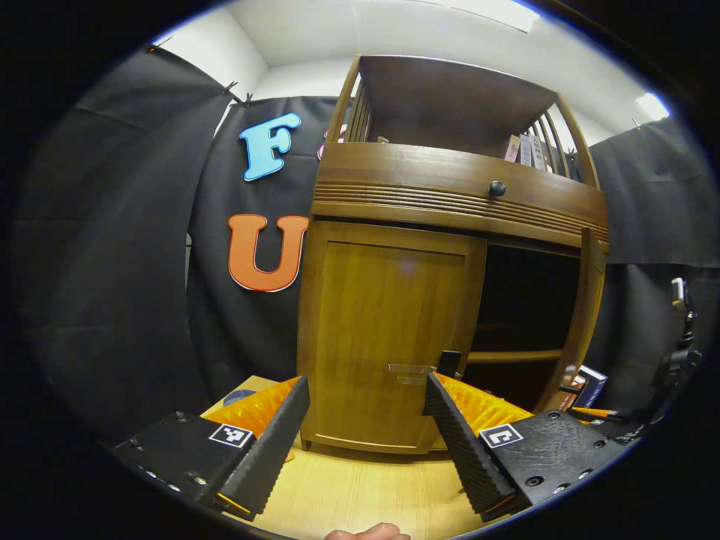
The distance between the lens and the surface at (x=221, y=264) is 0.706 m.
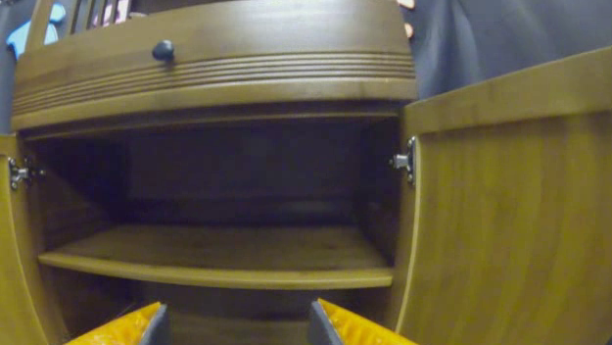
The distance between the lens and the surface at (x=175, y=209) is 0.609 m.
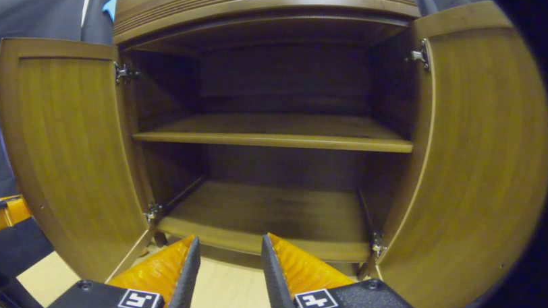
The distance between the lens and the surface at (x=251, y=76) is 0.566 m.
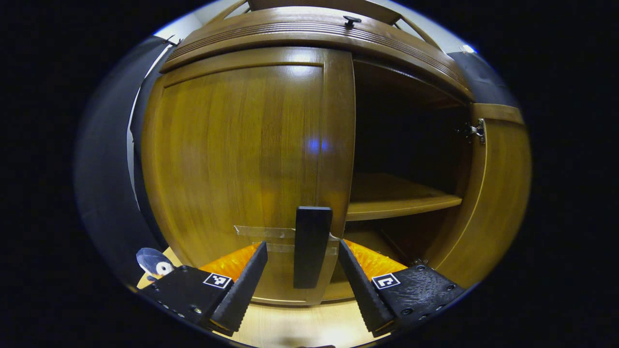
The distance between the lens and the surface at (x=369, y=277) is 0.074 m.
